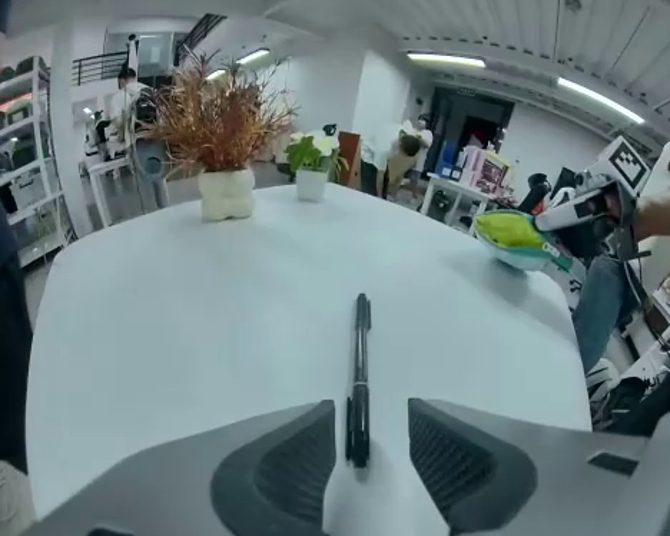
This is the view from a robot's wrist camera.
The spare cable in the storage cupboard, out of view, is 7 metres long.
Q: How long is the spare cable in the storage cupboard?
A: The spare cable is 7 metres long.
Q: How far away from the viewer does the black pen at (361, 359) sit? Measure in millimeters.
A: 147
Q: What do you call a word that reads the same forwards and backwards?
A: A word that reads the same forwards and backwards is called a palindrome.
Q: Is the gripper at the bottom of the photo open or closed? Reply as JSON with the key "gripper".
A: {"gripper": "open"}
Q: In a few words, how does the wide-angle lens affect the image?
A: Curved, fisheye-like distortion
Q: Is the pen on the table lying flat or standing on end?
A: The pen is lying flat on the table.
